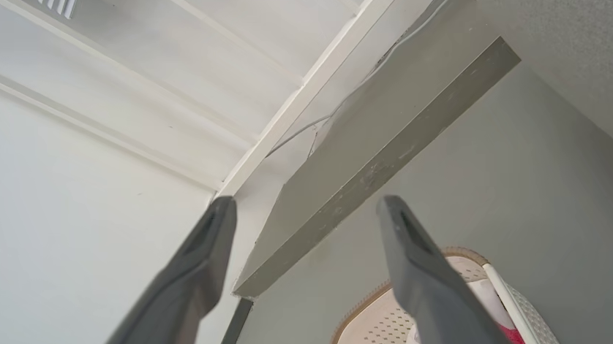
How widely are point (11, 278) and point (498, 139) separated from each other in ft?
3.585

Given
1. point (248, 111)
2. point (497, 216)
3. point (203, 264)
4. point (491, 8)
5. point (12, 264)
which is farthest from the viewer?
point (248, 111)

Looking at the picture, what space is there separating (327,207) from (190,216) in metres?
0.403

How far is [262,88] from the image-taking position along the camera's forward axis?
42.63 inches

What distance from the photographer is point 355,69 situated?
1.028 meters

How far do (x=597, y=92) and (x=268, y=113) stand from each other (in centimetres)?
92.6

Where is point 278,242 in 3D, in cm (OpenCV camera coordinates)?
(-7.4, 19.4, 97.8)

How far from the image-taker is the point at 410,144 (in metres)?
0.777

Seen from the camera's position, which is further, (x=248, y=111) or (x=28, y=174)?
(x=248, y=111)

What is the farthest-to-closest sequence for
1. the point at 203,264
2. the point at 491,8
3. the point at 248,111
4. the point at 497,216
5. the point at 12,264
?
the point at 248,111 > the point at 12,264 > the point at 497,216 > the point at 491,8 > the point at 203,264

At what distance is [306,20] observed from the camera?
3.203ft

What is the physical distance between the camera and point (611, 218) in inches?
17.07

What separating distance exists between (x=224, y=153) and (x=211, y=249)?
100.5 cm

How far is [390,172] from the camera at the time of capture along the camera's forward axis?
32.32 inches

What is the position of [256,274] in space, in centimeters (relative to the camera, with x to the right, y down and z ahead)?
(-14.2, 29.4, 102.6)

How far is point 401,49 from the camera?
0.924 m

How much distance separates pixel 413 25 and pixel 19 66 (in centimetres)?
97.6

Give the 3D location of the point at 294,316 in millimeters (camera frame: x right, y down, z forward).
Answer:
(-28, 362, 893)

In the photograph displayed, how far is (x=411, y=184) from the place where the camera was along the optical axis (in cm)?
76.2

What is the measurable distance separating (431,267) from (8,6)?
3.021 feet

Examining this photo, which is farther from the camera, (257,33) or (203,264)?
(257,33)

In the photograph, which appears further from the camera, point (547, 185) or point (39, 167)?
point (39, 167)

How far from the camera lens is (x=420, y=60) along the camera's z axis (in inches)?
32.54
